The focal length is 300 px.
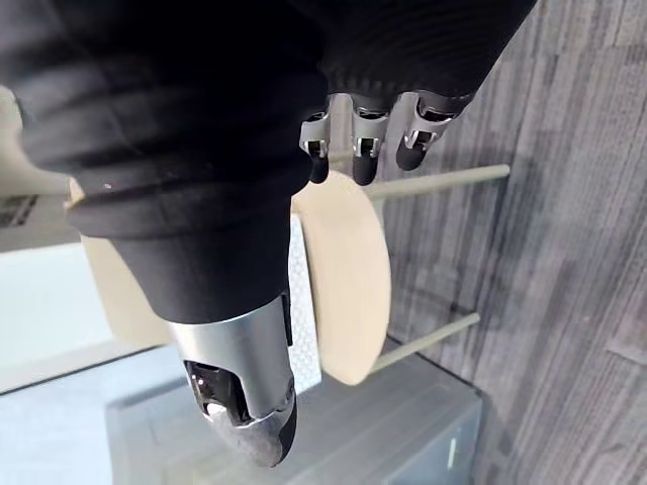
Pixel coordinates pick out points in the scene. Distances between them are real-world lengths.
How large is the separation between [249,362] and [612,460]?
87.8 centimetres

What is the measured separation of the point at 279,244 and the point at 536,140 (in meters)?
0.714

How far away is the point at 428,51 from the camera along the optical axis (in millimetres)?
73

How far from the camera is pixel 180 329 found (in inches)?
2.48

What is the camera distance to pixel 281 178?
57 millimetres

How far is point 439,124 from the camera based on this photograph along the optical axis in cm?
13.6

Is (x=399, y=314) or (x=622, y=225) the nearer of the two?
(x=622, y=225)

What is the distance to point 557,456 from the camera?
26.32 inches

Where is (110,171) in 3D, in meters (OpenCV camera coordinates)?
(-0.031, -0.012, 0.046)

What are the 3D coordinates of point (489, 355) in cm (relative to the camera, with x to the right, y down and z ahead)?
(43.1, 25.3, 75.6)

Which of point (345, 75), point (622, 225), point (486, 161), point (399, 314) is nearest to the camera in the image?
point (345, 75)

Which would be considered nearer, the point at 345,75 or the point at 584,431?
the point at 345,75

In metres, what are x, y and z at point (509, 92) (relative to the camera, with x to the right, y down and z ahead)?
(0.386, -0.322, 0.610)

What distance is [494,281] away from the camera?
0.709 m

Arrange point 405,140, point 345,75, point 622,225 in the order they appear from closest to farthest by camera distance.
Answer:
1. point 345,75
2. point 405,140
3. point 622,225

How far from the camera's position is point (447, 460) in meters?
0.744

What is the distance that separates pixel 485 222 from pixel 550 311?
22.4 cm

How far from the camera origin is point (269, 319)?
0.067m

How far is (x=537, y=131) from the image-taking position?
22.99 inches

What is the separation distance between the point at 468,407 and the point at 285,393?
84.9 cm

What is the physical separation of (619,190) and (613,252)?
0.106 metres

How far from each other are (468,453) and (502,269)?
519mm

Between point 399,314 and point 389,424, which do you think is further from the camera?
point 399,314
